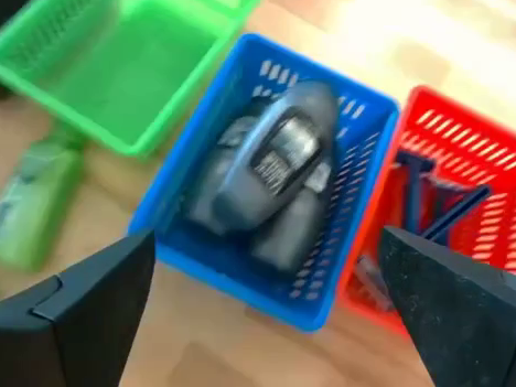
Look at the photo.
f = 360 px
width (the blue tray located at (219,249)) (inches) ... 4.2
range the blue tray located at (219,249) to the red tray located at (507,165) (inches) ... 8.1
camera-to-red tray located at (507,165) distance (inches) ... 9.6
